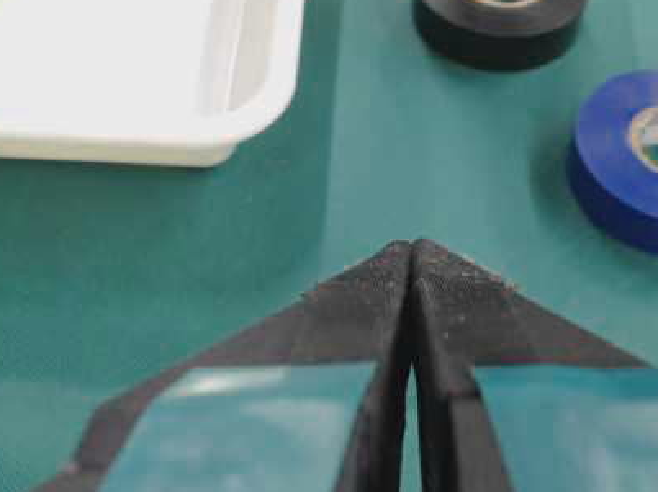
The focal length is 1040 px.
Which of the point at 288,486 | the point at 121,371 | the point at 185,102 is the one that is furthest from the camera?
the point at 185,102

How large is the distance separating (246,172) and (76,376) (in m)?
0.09

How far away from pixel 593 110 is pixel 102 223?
15.8cm

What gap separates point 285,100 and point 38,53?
103mm

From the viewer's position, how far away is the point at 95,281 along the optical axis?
303 millimetres

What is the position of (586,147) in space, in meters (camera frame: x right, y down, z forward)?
(0.080, -0.031, 0.320)

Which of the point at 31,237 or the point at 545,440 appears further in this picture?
the point at 31,237

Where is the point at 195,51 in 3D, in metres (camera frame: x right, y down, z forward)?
(-0.046, -0.067, 0.360)

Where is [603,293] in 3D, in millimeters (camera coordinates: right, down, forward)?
(81, 14, 305)

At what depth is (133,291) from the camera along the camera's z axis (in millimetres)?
301

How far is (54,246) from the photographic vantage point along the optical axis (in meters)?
0.31

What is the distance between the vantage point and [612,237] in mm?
317

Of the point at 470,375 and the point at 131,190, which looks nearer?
the point at 470,375

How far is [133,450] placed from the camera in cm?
7.8

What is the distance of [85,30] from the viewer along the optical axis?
0.36 meters

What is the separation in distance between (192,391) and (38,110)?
27.5 cm

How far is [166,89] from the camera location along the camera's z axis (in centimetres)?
34.9

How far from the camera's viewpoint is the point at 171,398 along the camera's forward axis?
3.34 inches

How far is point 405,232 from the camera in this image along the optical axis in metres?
0.32

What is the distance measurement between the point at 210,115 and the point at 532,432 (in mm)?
276

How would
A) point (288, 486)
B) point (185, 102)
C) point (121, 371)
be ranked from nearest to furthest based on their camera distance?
point (288, 486) < point (121, 371) < point (185, 102)

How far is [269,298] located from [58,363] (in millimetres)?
60
